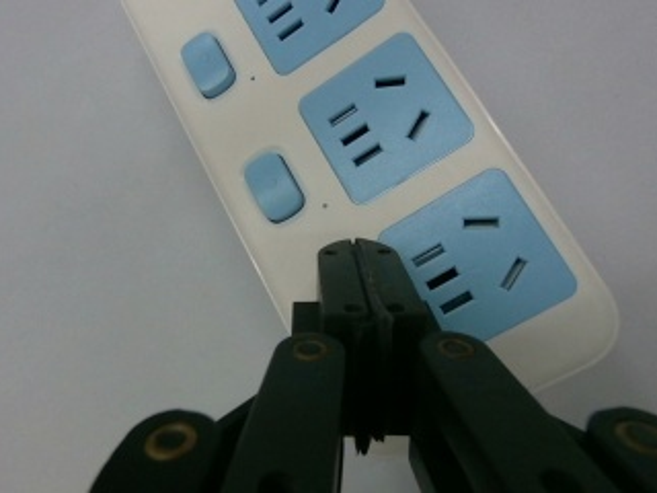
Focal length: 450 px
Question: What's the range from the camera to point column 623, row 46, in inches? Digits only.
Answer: 5.1

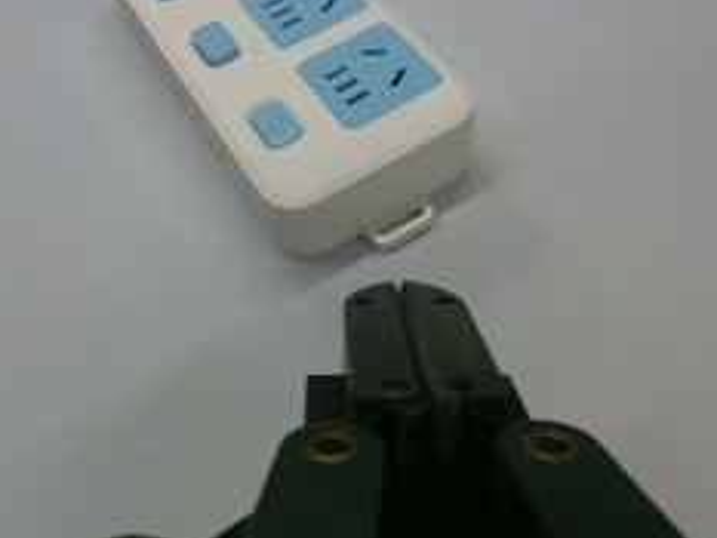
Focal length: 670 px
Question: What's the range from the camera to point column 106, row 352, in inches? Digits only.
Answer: 7.8

